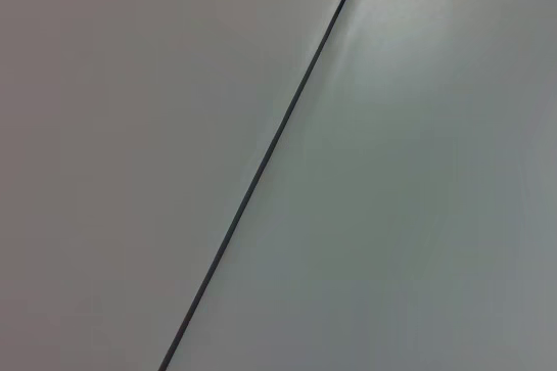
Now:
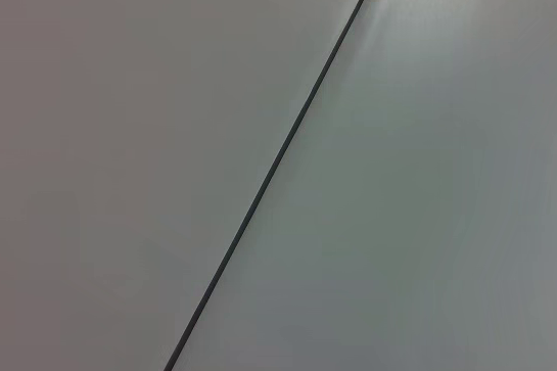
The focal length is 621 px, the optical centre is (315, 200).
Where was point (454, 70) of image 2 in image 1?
[426, 95]
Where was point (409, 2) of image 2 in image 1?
[379, 28]
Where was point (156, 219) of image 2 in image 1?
[123, 257]
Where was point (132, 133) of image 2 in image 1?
[96, 167]
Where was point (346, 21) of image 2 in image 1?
[317, 49]
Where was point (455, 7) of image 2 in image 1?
[425, 33]
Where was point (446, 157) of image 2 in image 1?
[421, 184]
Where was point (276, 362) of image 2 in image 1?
out of view
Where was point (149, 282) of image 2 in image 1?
[116, 325]
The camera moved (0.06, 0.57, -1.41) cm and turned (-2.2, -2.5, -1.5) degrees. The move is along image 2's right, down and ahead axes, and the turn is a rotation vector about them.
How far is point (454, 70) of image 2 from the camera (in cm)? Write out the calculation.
In image 1: (426, 95)
Lens distortion: small
Corrected for the turn = (426, 95) rotated by (2.2, 2.5, 1.5) degrees = (458, 73)
Disparity in x = 458 - 454 = 4 px, too small to triangulate
Estimated depth: about 56.8 cm
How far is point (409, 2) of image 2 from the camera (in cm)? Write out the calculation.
In image 1: (379, 28)
Lens distortion: small
Corrected for the turn = (379, 28) rotated by (2.2, 2.5, 1.5) degrees = (412, 3)
Disparity in x = 412 - 409 = 3 px, too small to triangulate
Estimated depth: about 58.2 cm
